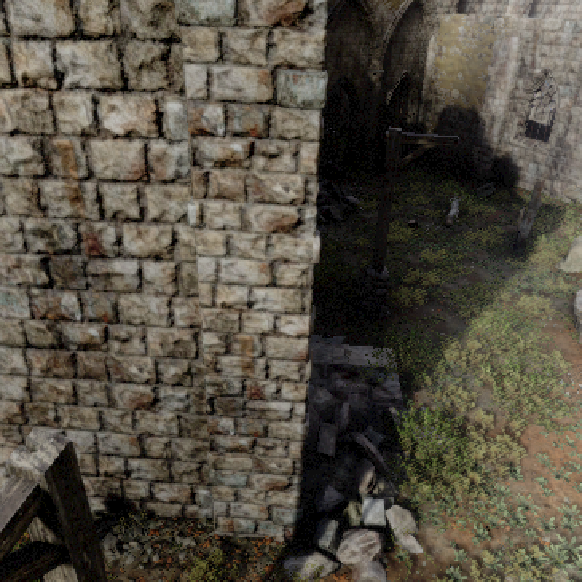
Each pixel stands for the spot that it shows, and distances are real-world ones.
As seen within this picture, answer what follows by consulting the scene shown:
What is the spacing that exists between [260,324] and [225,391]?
1.14m

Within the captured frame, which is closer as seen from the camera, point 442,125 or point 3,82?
point 3,82

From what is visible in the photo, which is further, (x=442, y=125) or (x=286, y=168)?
(x=442, y=125)

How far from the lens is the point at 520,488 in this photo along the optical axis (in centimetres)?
870

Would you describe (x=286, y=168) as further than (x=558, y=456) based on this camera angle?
No

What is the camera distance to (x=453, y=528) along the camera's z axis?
317 inches

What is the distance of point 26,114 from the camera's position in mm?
5181

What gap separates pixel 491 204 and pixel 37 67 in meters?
19.6

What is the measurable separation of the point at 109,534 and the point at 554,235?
16.7 meters

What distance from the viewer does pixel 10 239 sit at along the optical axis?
595 cm

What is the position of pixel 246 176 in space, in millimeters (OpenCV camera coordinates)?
(-459, -1177, 5111)

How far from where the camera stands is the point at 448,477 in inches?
340

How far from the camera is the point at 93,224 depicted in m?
5.79

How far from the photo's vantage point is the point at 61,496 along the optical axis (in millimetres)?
3269

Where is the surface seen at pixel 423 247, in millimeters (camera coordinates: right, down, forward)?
(4466, -1512, 17376)

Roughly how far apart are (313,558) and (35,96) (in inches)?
273

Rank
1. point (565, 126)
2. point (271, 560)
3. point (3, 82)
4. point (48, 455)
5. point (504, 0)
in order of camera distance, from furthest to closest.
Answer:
point (504, 0), point (565, 126), point (271, 560), point (3, 82), point (48, 455)

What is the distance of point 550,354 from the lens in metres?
11.8

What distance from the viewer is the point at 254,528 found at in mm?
7852

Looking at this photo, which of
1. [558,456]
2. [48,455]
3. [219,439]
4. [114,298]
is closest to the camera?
[48,455]

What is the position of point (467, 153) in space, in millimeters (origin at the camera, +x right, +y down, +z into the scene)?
(8926, -7014, 25749)

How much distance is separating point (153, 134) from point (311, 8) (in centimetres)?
203

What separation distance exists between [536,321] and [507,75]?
14215mm
